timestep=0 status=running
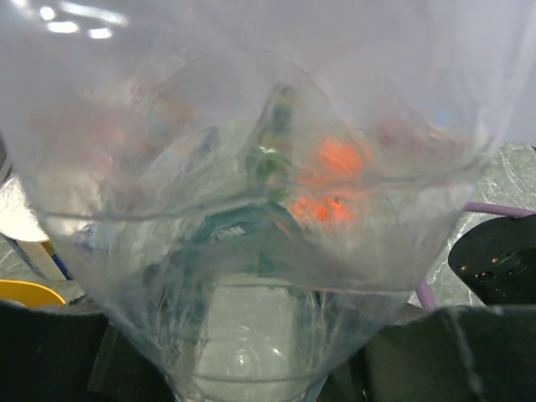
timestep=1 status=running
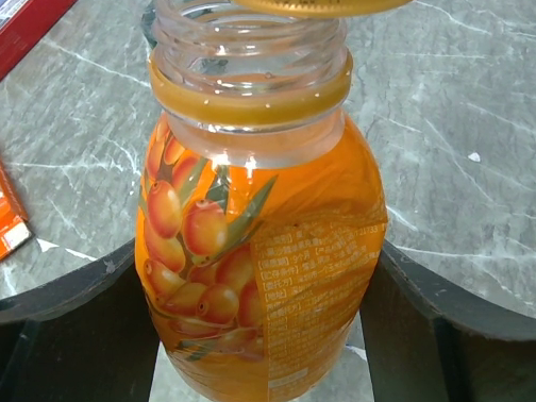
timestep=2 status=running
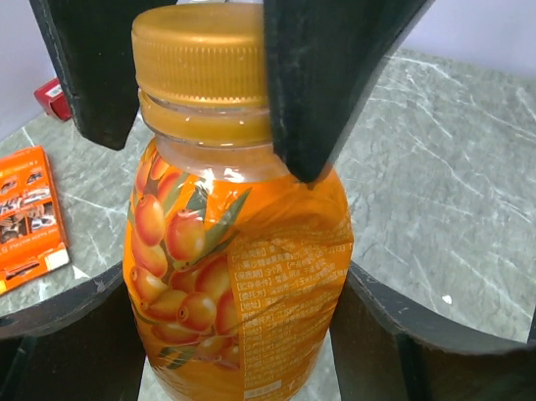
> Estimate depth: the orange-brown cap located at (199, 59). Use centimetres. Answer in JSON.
{"answer_cm": 6.6}
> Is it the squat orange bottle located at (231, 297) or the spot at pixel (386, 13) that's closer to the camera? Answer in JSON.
{"answer": "spot at pixel (386, 13)"}
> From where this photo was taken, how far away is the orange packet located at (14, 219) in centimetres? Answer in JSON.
{"answer_cm": 43.4}
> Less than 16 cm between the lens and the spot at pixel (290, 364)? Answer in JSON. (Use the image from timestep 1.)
{"answer": true}
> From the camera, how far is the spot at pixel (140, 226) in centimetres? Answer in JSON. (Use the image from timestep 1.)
{"answer_cm": 9.1}
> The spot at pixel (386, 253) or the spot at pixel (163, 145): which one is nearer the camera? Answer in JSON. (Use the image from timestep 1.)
{"answer": "spot at pixel (163, 145)"}
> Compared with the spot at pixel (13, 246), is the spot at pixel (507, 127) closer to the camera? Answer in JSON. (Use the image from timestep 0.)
{"answer": false}
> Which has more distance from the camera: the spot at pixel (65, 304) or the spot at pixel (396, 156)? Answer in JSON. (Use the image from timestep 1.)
{"answer": "spot at pixel (396, 156)"}
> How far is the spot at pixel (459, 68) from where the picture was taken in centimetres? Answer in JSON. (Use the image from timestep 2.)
{"answer_cm": 62.3}
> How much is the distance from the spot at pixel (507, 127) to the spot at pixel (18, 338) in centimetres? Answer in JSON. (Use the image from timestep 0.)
{"answer_cm": 96.0}
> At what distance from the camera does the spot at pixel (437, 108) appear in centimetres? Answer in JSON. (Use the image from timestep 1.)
{"answer_cm": 36.1}
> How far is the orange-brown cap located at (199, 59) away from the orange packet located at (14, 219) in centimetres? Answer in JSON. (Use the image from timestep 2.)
{"answer_cm": 46.6}
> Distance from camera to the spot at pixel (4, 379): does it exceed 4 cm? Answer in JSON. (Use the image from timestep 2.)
{"answer": true}
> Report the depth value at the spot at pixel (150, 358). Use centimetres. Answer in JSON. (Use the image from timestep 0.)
{"answer_cm": 7.4}
